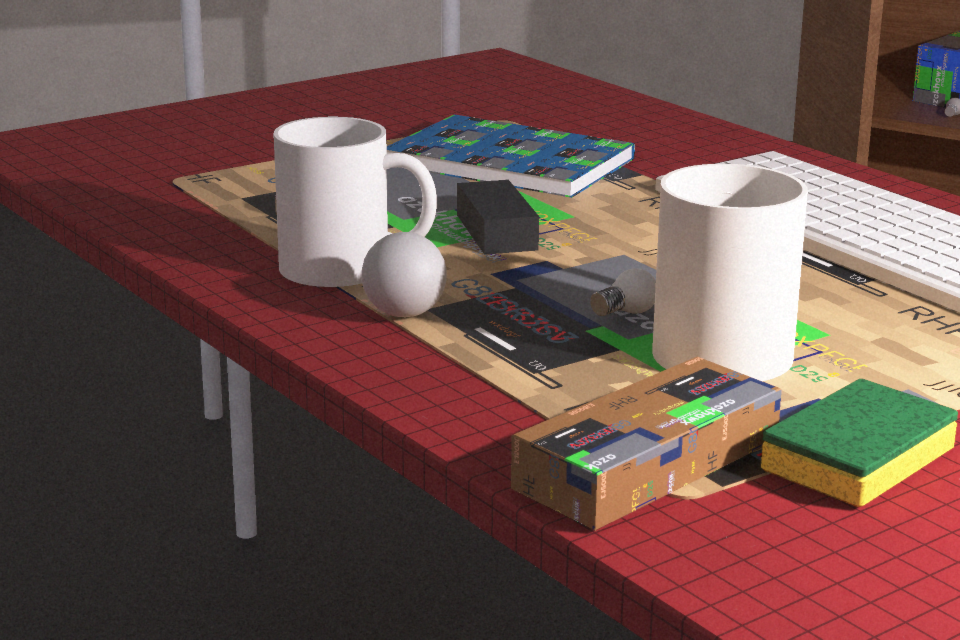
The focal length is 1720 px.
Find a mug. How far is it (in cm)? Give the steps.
Pixel: (336, 197)
Opposite edges: (353, 118), (359, 283)
Size in the image = √((359 - 353)² + (283 - 118)²) = 165 px
Real size ≈ 12.2 cm
Distance from the camera = focal length × real size / size in the image = 1720 × 12.2 / 165 = 127.2 cm
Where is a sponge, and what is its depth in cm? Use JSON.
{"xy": [858, 441], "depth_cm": 92.8}
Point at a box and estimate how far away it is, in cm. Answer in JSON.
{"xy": [643, 441], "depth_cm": 90.6}
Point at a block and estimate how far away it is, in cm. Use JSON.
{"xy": [497, 217], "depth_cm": 125.7}
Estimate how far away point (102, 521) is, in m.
2.369
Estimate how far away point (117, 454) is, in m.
2.555
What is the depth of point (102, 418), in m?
2.668
